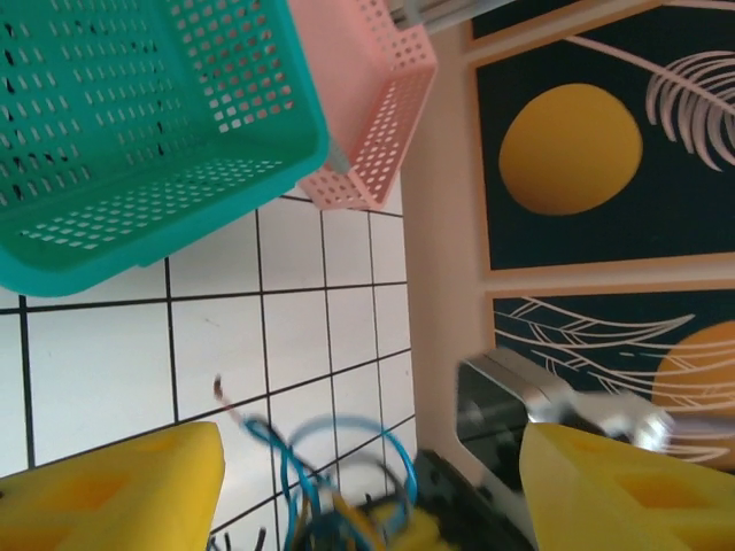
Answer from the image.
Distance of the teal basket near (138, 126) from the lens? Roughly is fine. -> 347 mm
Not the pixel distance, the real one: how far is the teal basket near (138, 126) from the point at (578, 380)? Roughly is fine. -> 595 mm
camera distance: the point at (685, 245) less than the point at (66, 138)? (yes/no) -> No
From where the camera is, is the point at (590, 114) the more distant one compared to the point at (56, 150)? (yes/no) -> Yes
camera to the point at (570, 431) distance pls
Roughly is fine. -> 85 mm
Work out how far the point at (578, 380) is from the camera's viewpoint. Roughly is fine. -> 616 mm
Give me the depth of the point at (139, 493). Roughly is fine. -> 65 mm
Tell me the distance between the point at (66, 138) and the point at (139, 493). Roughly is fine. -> 320 mm
